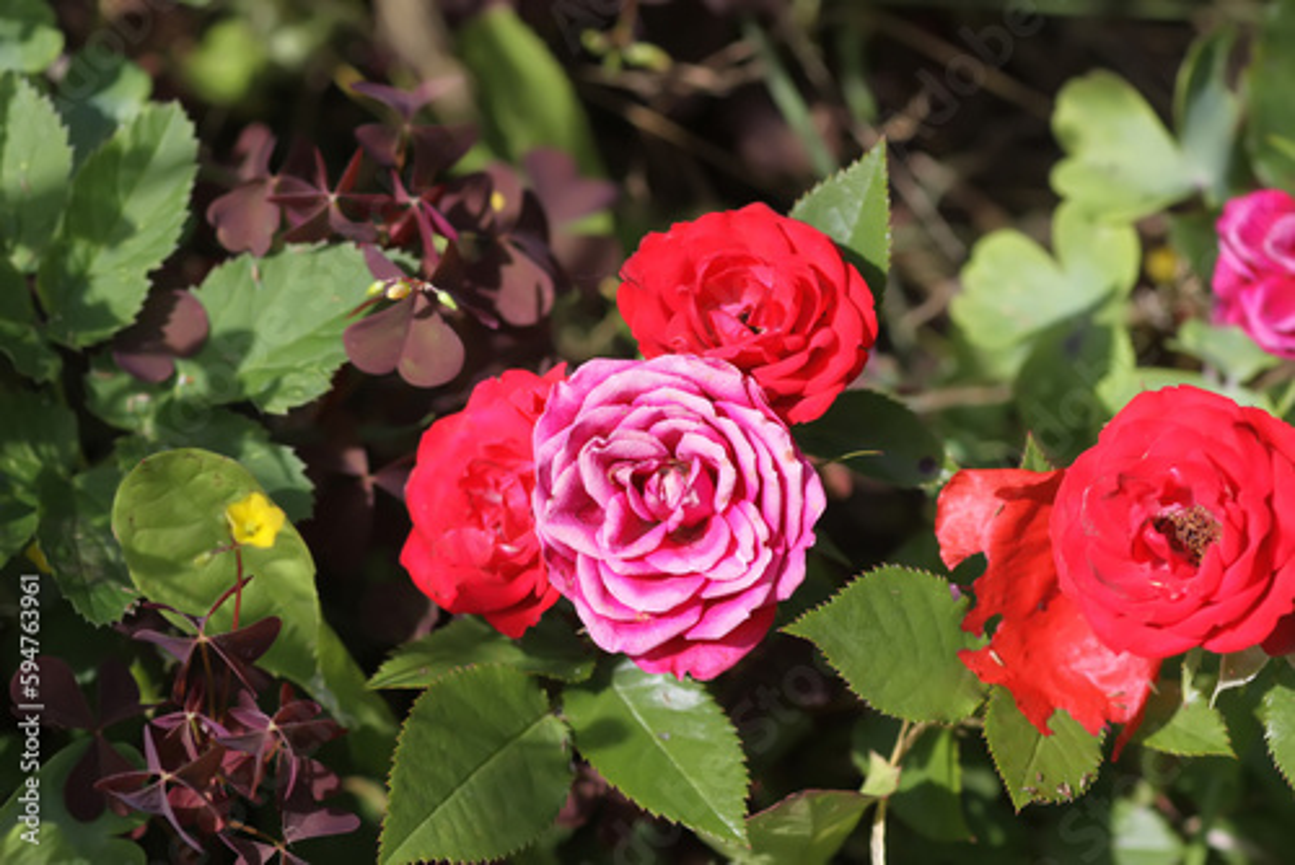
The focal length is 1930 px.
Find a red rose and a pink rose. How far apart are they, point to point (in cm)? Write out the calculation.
Red rose: pixel (483, 506), depth ≈ 28.9 cm
Pink rose: pixel (672, 508), depth ≈ 27.5 cm
Gap in the image plane ≈ 2.8 cm
Depth gap = 28.9 − 27.5 = 1.4 cm
Straight-line distance = √(gap in the image plane² + depth gap²) = √(2.8² + 1.4²) = 3.1 cm
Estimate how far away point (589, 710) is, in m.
0.30
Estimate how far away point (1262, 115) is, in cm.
39.2
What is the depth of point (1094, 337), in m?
0.38
